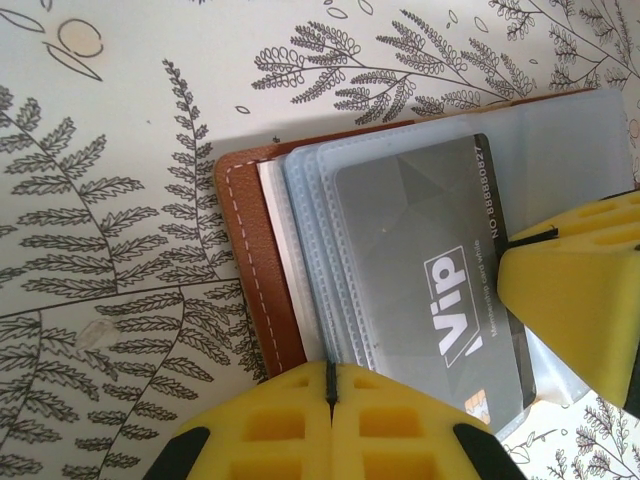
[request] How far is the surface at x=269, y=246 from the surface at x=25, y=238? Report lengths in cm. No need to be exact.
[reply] Close to 5 cm.
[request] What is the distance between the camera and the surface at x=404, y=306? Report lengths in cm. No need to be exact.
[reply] Looks like 10 cm.
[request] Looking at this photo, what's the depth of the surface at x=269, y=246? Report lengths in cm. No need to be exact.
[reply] The camera is 9 cm from the surface at x=269, y=246.
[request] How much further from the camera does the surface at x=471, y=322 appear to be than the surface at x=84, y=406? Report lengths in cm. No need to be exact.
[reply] That's about 3 cm.
